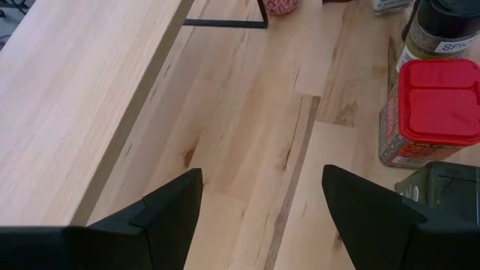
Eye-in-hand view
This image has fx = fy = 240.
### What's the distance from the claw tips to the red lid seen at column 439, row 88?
approximately 15.1 centimetres

